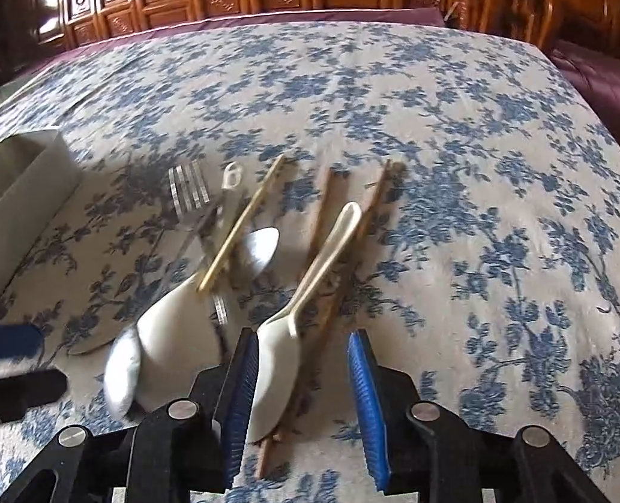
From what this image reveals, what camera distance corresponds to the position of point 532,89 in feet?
1.19

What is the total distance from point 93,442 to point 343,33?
0.58 meters

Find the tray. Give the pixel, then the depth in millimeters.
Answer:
(6, 205), 212 millimeters

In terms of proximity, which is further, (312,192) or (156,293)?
(312,192)

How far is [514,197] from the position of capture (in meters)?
0.24

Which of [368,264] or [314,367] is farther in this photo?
[368,264]

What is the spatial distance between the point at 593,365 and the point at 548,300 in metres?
0.05

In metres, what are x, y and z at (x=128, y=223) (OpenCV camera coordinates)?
(-0.135, -0.021, 0.252)

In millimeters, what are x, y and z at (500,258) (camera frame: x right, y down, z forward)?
(117, 4, 206)

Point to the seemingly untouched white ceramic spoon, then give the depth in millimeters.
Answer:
(287, 337), 165 millimeters

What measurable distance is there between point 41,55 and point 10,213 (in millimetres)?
1819

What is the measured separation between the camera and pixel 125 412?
0.15 m

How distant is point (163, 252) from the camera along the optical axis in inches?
9.05

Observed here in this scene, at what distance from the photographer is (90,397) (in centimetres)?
16.5

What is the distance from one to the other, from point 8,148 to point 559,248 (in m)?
0.51

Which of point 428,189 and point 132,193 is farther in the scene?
point 132,193

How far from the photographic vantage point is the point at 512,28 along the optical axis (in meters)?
0.63

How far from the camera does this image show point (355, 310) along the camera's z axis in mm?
192

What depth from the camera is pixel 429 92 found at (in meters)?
0.35
